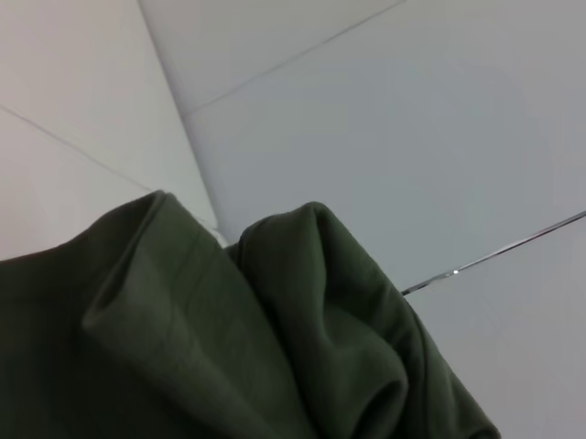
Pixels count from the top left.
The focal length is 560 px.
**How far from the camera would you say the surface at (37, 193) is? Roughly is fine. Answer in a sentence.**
Its depth is about 38 centimetres.

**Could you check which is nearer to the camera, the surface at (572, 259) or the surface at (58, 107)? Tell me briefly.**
The surface at (58, 107).

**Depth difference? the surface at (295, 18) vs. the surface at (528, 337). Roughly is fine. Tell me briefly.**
17 centimetres behind.

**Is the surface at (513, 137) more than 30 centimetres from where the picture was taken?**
Yes

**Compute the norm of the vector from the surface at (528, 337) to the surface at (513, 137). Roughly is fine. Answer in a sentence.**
That's roughly 25 centimetres.

